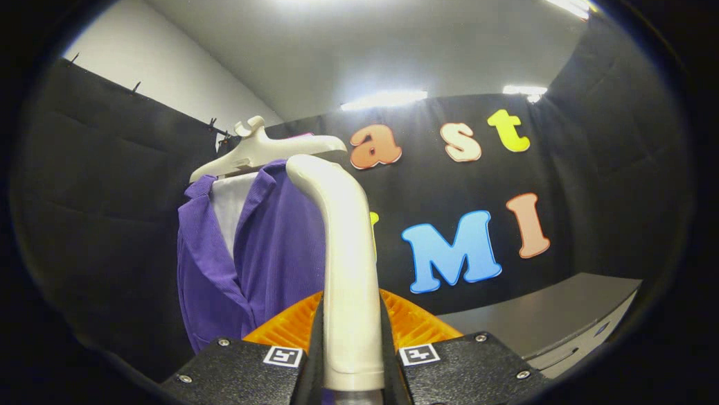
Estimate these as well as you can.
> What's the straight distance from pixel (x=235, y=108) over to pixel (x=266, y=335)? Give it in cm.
231.9 cm
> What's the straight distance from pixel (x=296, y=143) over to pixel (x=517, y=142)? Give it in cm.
93.8 cm
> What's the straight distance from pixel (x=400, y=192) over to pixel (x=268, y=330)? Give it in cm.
82.5 cm
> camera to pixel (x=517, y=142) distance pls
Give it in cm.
80.0 cm
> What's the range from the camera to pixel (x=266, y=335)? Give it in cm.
7.9 cm
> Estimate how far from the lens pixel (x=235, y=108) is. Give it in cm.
177.3 cm
